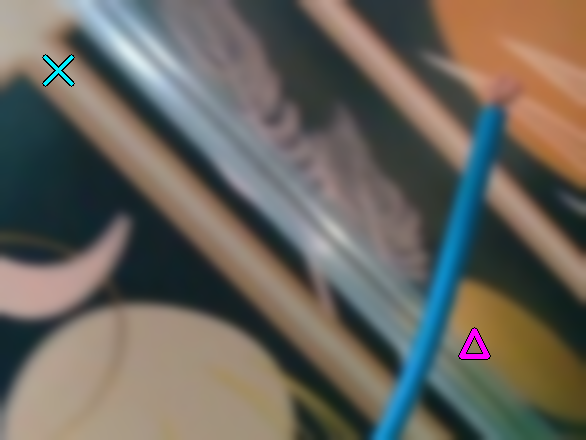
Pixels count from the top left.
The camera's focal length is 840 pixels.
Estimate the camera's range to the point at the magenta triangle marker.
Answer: Roughly 783 mm.
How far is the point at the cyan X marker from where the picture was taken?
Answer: Roughly 771 mm.
